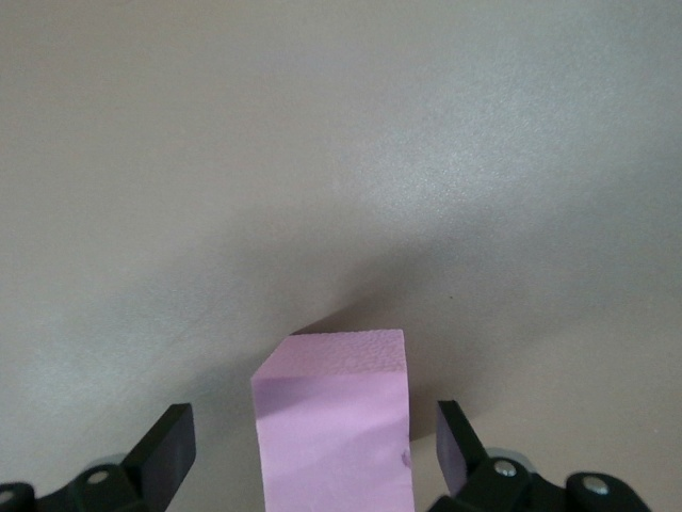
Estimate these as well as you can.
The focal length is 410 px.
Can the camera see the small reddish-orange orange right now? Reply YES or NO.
NO
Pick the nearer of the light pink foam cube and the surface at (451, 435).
The surface at (451, 435)
